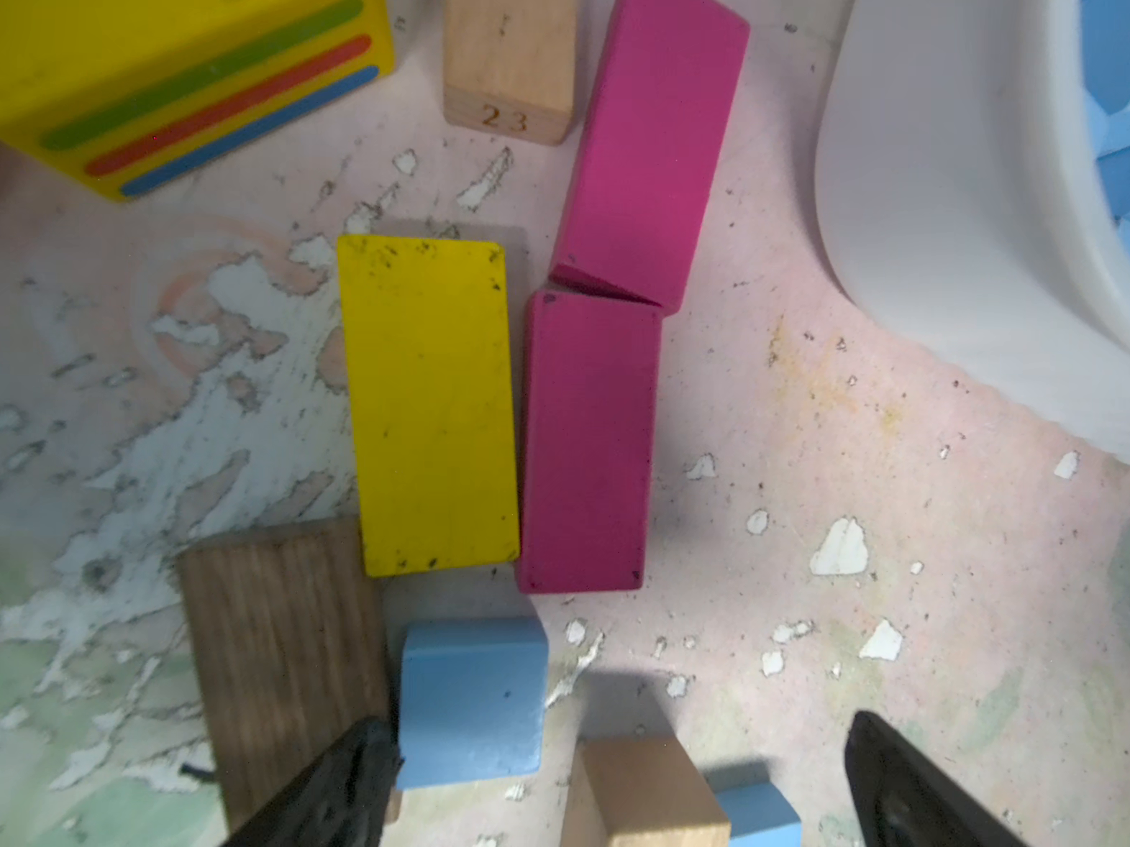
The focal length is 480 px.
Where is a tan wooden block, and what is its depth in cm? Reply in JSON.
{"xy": [509, 24], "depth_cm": 9.4}
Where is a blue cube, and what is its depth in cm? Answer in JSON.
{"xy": [470, 719], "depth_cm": 10.1}
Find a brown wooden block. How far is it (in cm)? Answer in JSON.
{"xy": [283, 611], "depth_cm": 9.0}
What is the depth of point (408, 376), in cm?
9.3
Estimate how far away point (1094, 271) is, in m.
0.075
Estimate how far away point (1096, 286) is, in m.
0.077
